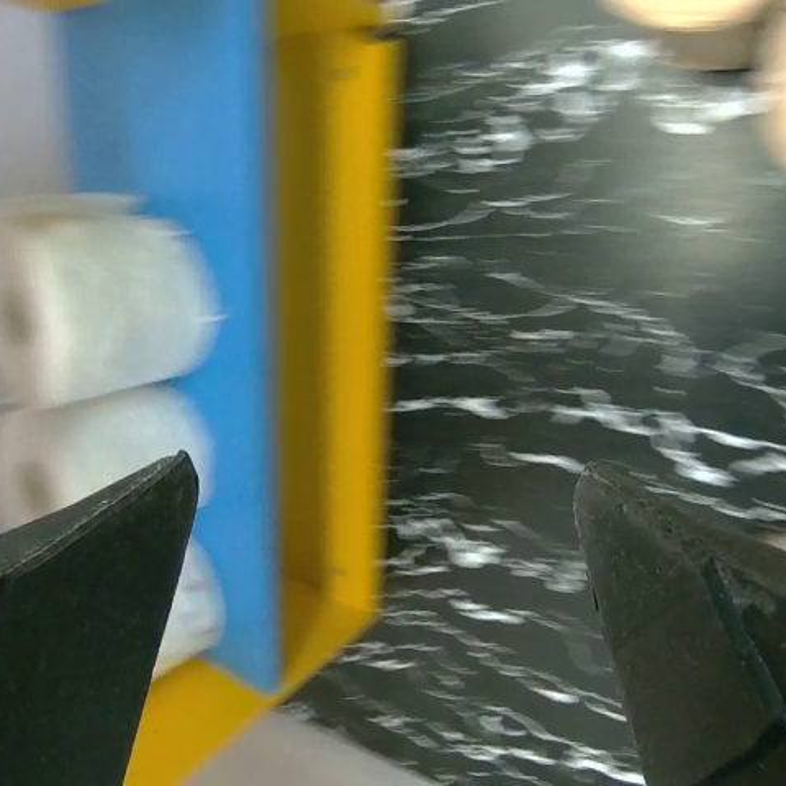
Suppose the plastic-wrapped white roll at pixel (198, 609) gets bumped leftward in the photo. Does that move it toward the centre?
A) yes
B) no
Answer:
B
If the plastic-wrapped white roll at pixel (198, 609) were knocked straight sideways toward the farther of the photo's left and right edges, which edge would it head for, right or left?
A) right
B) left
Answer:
A
